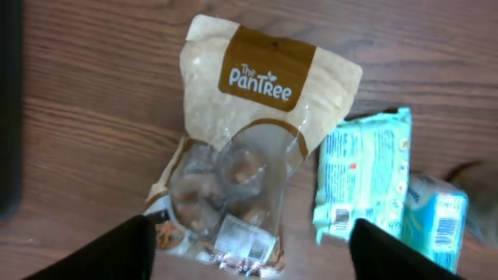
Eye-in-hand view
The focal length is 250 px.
If your eyes travel down the frame, which of the teal tissue packet located at (436, 205) or the tan-and-brown snack pouch located at (270, 85) is the final one they meet?
the teal tissue packet
Taking max over x of the image's centre point and the teal tissue packet located at (436, 205), which would be picked, the centre or the object?
the object
Suppose the planner flips the frame vertically. Which side, left or right, holds the teal tissue packet located at (436, 205)?
right
